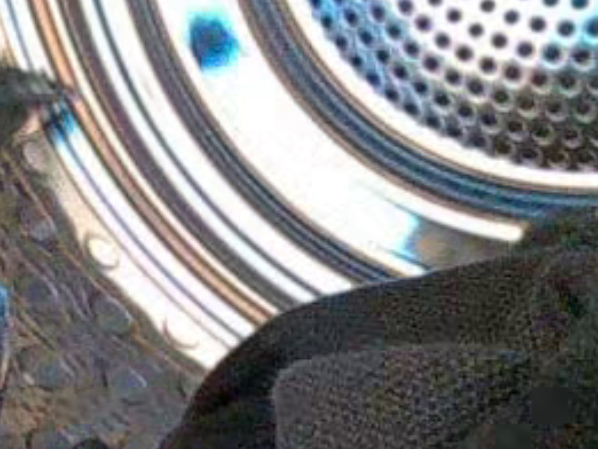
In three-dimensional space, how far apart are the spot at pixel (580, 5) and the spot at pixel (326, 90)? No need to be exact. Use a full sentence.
From the spot at pixel (580, 5) to the spot at pixel (326, 90) it is 13 cm.

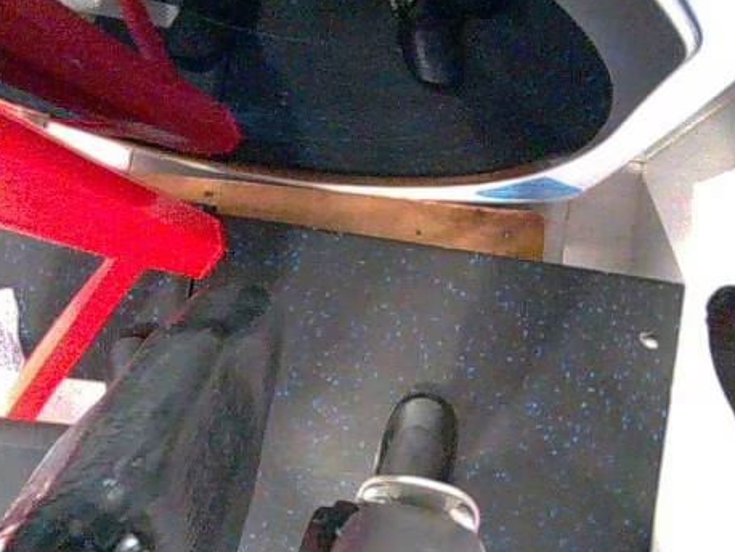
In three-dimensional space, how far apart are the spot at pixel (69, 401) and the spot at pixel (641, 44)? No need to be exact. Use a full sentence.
From the spot at pixel (69, 401) to the spot at pixel (641, 44) it is 62 cm.

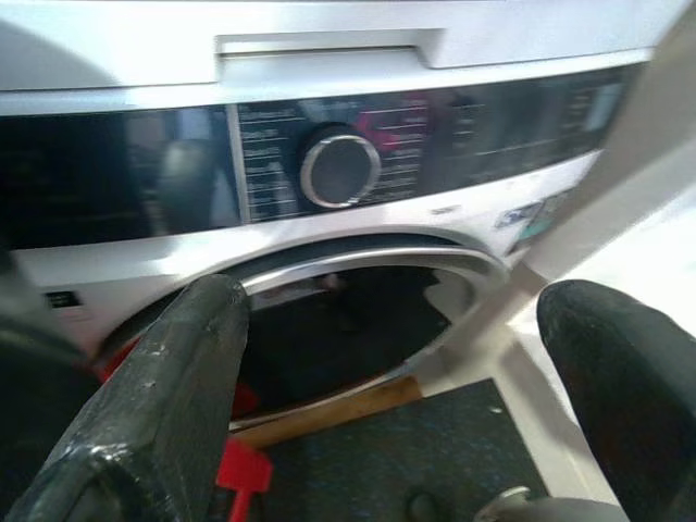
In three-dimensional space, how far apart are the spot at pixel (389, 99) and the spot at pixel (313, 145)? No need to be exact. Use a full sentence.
From the spot at pixel (389, 99) to the spot at pixel (313, 145) it is 5 cm.

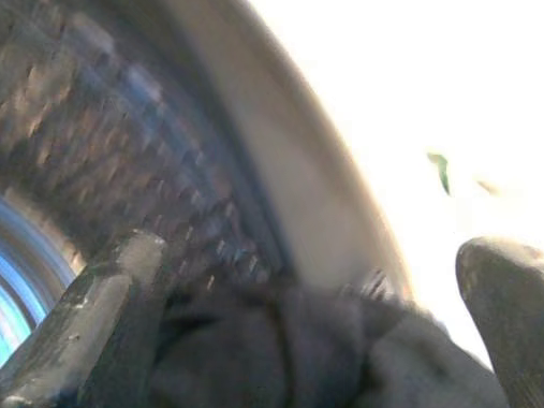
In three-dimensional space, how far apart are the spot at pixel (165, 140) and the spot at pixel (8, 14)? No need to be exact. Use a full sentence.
From the spot at pixel (165, 140) to the spot at pixel (8, 14) it is 16 cm.

